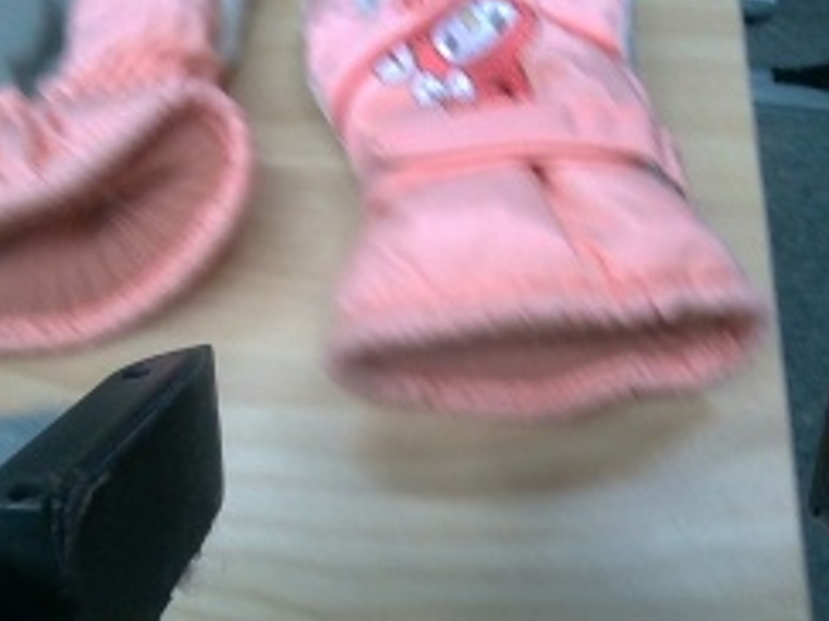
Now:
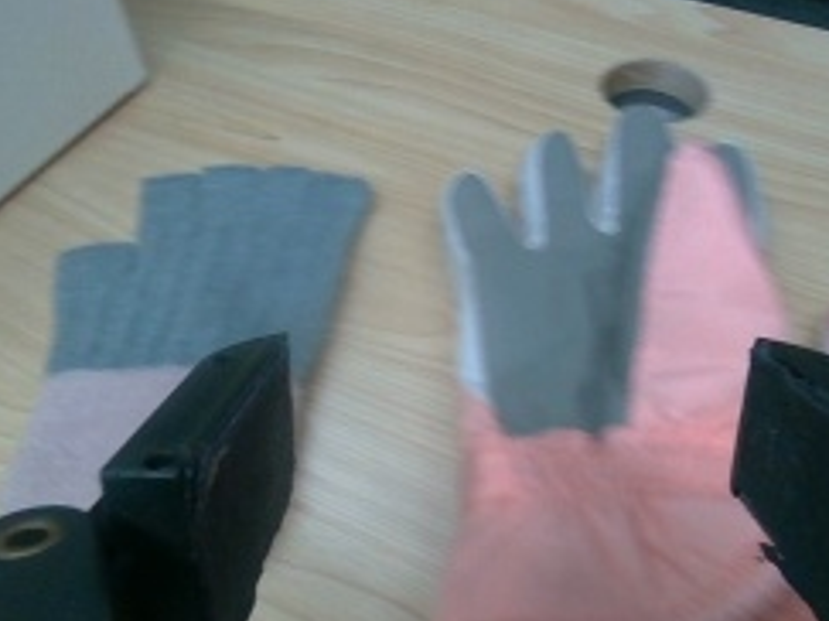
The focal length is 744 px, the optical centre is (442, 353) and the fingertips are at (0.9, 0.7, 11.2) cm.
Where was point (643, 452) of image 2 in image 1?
[71, 93]
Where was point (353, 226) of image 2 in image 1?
out of view
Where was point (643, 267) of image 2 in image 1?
out of view
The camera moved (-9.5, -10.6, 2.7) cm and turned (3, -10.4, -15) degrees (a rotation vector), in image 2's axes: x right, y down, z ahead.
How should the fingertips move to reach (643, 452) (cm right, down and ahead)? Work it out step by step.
In image 1: (71, 93)
Lens distortion: small
Without the rotation = (71, 93) rotated by (-3, 10.4, 15) degrees = (298, 87)
Parallax in y = 87 - 452 = -365 px
Pixels from centre = 87 - 353 = -266 px
Depth = (focal length * move down - pixels from centre * move ahead) / parallax = (744 * (-10.6) - (-266) * 2.7) / (-365) = (-7886.4 - (-718.2)) / (-365) = -7168.2 / (-365) = 19.6 cm
Right of the camera = (x - centre x) * depth / focal length = (643 - 442) * 19.6 / 744 = 5.3 cm
Down from the camera = (y - centre y) * depth / focal length = (452 - 353) * 19.6 / 744 = 2.6 cm
Offset = (right, down, depth) - fingertips = (5.3, 2.6, 19.6) - (0.9, 0.7, 11.2) = (4.4, 1.9, 8.4) cm
Is that point where the fingertips would close? no
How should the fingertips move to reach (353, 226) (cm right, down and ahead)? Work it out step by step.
In image 1: out of view, so can't triangulate
Depth by eye ≈ 28.4 cm
Right of the camera = (x - centre x) * depth / focal length = (353 - 442) * 28.4 / 744 = -3.4 cm
Down from the camera = (y - centre y) * depth / focal length = (226 - 353) * 28.4 / 744 = -4.8 cm
Offset = (right, down, depth) - fingertips = (-3.4, -4.8, 28.4) - (0.9, 0.7, 11.2) = (-4.3, -5.5, 17.2) cm
Is that point where the fingertips would close? no
